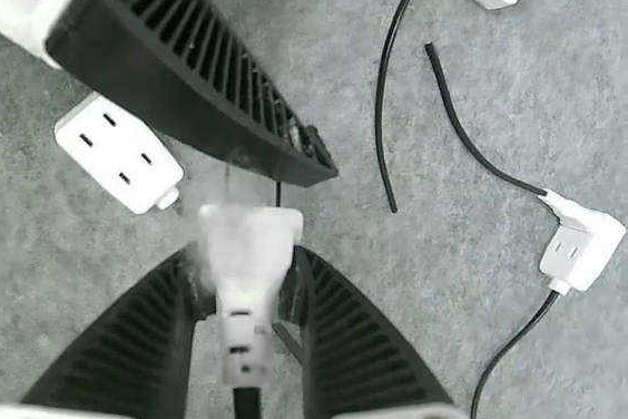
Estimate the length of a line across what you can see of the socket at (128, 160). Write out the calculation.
Physical size ≈ 5.8 cm
Edge pixels: (75, 107), (171, 203)
Apparent size = sqrt((171 - 75)^2 + (203 - 107)^2) = 136 px
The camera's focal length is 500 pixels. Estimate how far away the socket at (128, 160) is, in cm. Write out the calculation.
Depth = focal length * physical size / apparent size = 500 * 5.8 / 136 = 21.3 cm
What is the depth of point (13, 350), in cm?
22.5
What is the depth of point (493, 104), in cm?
29.5
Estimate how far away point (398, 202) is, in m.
0.285
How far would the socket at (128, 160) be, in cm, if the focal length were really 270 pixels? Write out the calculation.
Depth = focal length * physical size / apparent size = 270 * 5.8 / 136 = 11.5 cm
